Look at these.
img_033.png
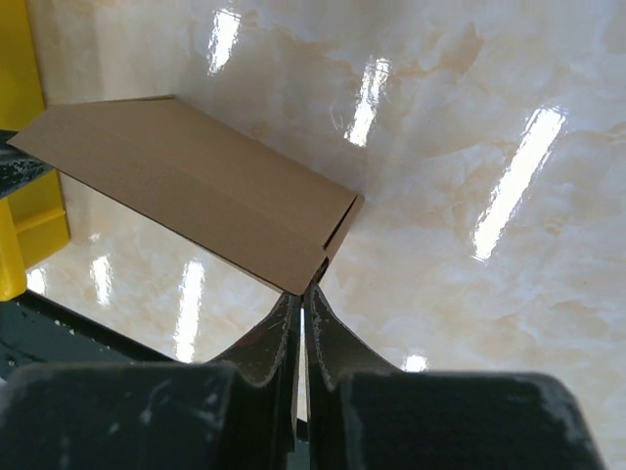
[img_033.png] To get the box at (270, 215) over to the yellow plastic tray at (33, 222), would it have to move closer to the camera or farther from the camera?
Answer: Farther
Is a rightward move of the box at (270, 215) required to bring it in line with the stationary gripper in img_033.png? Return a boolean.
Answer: True
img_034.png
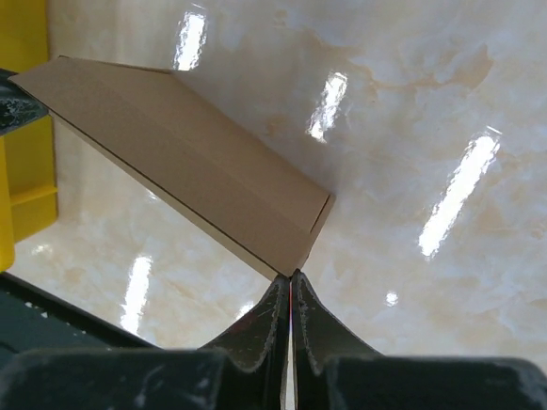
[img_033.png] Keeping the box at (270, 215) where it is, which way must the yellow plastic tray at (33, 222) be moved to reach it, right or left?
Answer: Right
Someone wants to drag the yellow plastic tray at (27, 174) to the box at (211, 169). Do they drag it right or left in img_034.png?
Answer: Right
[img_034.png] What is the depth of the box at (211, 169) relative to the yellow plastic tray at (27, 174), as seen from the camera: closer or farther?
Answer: Closer
